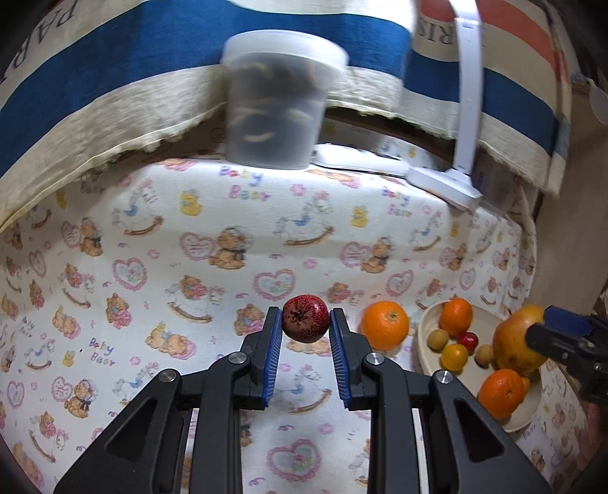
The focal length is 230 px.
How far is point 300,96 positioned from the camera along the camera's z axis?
143 millimetres

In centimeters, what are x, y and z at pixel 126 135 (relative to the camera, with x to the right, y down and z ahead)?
(-11.2, -7.6, 10.3)

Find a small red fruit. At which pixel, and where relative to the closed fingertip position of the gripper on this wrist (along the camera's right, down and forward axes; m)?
(305, 317), offset (0.002, -0.003, -0.017)

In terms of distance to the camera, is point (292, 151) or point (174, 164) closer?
point (174, 164)

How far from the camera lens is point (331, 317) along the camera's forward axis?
0.113m

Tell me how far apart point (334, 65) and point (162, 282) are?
22.4 centimetres

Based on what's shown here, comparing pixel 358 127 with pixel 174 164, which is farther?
pixel 358 127

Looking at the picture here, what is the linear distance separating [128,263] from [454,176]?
39.6 centimetres

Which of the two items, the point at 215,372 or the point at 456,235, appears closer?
the point at 215,372

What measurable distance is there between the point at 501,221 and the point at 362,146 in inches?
9.41

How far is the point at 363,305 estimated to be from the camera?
23.1 centimetres

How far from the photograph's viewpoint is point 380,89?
0.571ft

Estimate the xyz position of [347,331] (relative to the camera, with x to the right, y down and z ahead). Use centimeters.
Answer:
(2.0, 3.4, 9.8)

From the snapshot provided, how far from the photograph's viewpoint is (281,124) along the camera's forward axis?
15.3cm

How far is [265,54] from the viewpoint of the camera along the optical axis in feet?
0.376

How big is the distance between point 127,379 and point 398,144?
406mm

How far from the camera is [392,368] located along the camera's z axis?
0.071m

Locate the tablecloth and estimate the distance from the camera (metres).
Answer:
(152, 243), 0.155 metres

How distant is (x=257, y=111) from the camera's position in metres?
0.144
